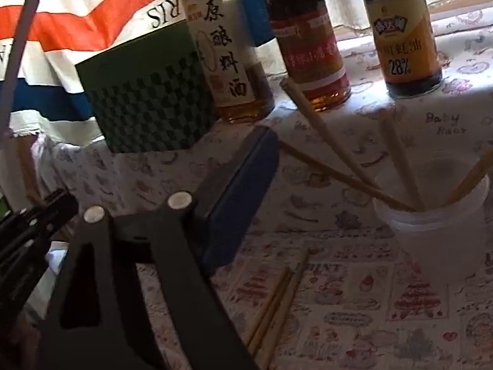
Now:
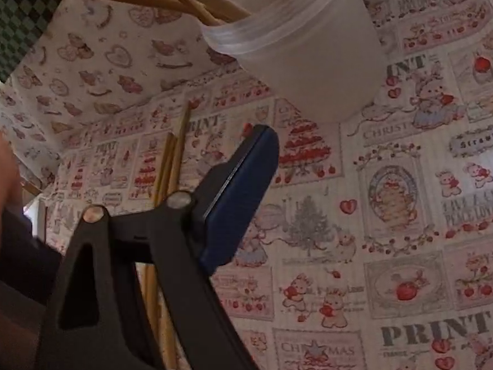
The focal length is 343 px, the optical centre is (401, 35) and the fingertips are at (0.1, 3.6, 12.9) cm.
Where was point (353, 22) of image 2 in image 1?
[478, 222]
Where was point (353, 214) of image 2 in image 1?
[453, 341]
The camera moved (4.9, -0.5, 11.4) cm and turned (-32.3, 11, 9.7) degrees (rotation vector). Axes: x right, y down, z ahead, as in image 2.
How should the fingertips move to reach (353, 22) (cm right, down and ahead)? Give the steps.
Match in image 1: (478, 222)
Lens distortion: too large to triangulate
Depth by eye ≈ 18.3 cm
Right of the camera = (x − centre x) × depth / focal length = (353 − 401) × 18.3 / 343 = -2.6 cm
Down from the camera = (y − centre y) × depth / focal length = (22 − 35) × 18.3 / 343 = -0.7 cm
Offset = (right, down, depth) − fingertips = (-2.6, -0.7, 18.3) − (0.1, 3.6, 12.9) = (-2.7, -4.3, 5.4) cm
Would closing now pinch that exact spot? no
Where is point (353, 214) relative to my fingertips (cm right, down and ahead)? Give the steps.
Match in image 1: (453, 341)
Lens distortion: too large to triangulate
Depth by eye ≈ 17.1 cm
Right of the camera ≈ -2.7 cm
Down from the camera ≈ 10.0 cm
Offset = (right, down, depth) − fingertips = (-2.7, 10.0, 17.1) − (0.1, 3.6, 12.9) = (-2.8, 6.4, 4.2) cm
Would closing now pinch that exact spot? no
